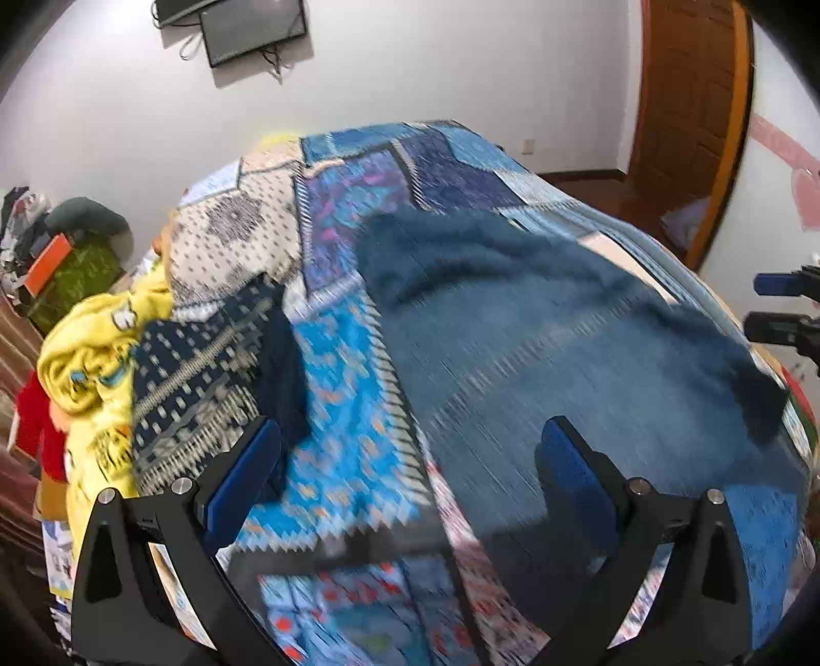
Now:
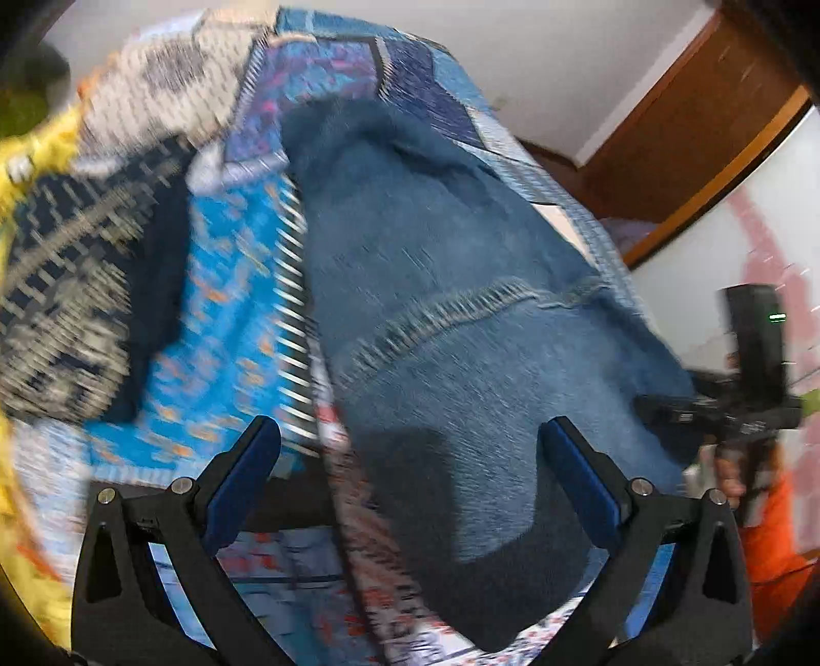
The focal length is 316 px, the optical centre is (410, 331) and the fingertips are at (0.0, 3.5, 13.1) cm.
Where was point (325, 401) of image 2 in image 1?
[429, 458]
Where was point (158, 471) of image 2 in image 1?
[301, 533]
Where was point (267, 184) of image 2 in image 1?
[349, 303]
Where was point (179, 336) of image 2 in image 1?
[309, 433]
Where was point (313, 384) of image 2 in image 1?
[418, 447]
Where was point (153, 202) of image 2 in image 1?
[259, 334]
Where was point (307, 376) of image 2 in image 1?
[412, 442]
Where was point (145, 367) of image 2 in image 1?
[284, 459]
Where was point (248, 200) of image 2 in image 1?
[337, 320]
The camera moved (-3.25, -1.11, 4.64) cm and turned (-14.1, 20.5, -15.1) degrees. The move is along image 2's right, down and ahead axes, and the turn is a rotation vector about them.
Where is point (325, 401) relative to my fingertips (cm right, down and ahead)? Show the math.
In image 1: (429, 458)
Lens distortion: too large to triangulate
Depth ≈ 16.6 cm
Right of the camera ≈ -4.7 cm
Down from the camera ≈ 3.9 cm
From the fingertips = (right, down, depth) − fingertips = (-4.7, 3.9, 16.6) − (0.0, 3.5, 13.1) = (-4.7, 0.4, 3.5) cm
Is that point where the fingertips would close? no
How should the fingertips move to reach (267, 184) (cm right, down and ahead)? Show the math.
In image 1: (349, 303)
Lens distortion: too large to triangulate
Depth ≈ 22.8 cm
Right of the camera ≈ -12.2 cm
Down from the camera ≈ -12.5 cm
From the fingertips = (right, down, depth) − fingertips = (-12.2, -12.5, 22.8) − (0.0, 3.5, 13.1) = (-12.2, -16.0, 9.7) cm
Is that point where the fingertips would close? no
